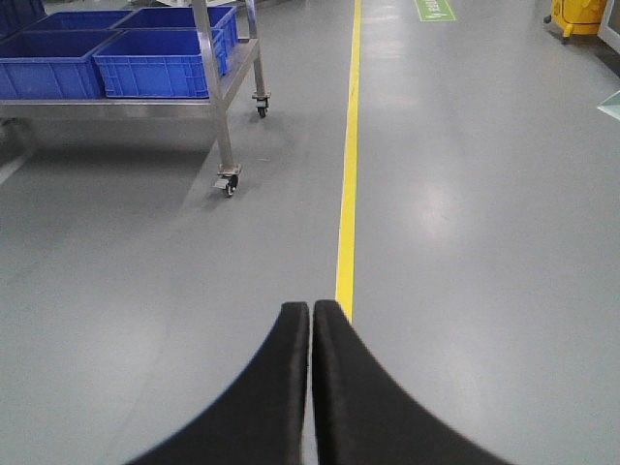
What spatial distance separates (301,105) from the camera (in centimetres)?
263.9

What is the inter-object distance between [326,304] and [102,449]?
1.253m

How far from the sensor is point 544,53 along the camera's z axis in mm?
3112

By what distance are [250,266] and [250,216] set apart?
28.5 centimetres

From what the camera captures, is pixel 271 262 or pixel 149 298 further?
pixel 271 262

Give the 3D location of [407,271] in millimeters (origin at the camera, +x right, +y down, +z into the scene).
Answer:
(320, 178, 1564)

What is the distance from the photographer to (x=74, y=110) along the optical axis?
1.825 meters

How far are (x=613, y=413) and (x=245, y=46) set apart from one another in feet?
6.504

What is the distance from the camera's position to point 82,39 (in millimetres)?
2028

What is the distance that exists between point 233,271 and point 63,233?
0.714 metres

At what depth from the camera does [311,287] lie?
152.8 centimetres

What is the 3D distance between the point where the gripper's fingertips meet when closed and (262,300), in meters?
1.395

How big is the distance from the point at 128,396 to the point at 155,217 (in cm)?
78.3

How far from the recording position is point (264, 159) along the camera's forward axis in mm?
2190

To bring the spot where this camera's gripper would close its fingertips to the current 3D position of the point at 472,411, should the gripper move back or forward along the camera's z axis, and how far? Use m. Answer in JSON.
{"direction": "forward", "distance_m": 1.052}

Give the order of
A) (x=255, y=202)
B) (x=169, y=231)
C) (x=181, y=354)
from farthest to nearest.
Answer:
1. (x=255, y=202)
2. (x=169, y=231)
3. (x=181, y=354)

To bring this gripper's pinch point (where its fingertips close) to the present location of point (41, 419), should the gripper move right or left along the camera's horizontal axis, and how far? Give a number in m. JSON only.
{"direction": "left", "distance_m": 0.671}

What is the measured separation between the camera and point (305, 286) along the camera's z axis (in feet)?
5.017

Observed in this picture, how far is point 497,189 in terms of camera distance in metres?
1.916

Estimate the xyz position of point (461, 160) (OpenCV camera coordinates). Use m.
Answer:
(0.669, -0.252, 2.108)

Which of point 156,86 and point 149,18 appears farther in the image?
point 149,18

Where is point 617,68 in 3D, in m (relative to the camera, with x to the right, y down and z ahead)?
(1.834, -0.891, 2.866)

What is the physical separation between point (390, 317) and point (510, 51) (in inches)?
97.91

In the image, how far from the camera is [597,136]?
2225 mm

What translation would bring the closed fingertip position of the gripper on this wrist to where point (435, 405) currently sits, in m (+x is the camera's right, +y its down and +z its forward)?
(0.310, 0.434, 1.066)

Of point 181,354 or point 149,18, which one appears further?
point 149,18

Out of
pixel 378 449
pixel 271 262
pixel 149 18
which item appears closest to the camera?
pixel 378 449
